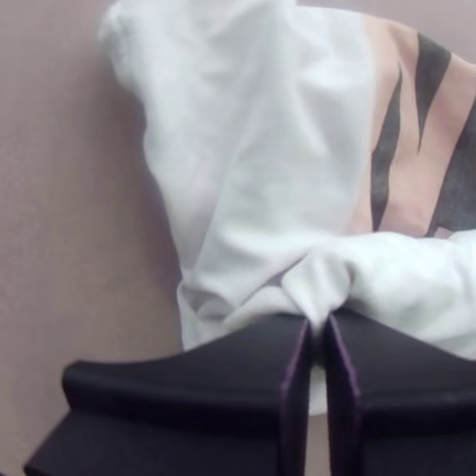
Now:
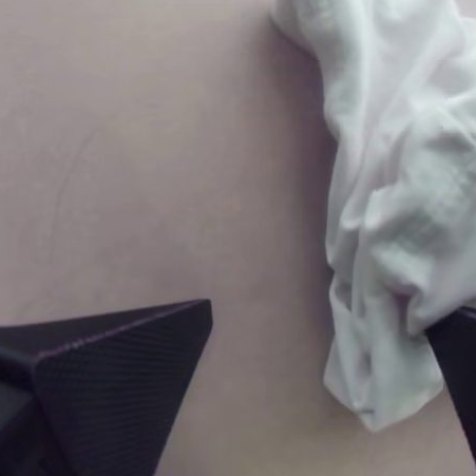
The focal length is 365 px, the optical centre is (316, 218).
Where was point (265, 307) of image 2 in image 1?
[124, 301]
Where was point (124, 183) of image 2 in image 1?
[6, 210]
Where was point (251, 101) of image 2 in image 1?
[95, 131]
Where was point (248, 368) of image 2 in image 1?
[118, 346]
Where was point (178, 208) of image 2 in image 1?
[47, 227]
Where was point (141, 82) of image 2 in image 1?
[8, 127]
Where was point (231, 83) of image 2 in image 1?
[77, 117]
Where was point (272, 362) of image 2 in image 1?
[137, 342]
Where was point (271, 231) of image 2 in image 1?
[121, 241]
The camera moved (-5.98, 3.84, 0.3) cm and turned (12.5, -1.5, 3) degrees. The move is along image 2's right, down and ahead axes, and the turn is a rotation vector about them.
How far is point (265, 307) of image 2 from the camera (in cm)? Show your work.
In image 1: (124, 301)
Lens distortion: too large to triangulate
Estimated depth ~ 13.0 cm
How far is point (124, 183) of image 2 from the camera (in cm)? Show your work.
In image 1: (6, 210)
Lens distortion: too large to triangulate
Estimated depth ~ 10.5 cm
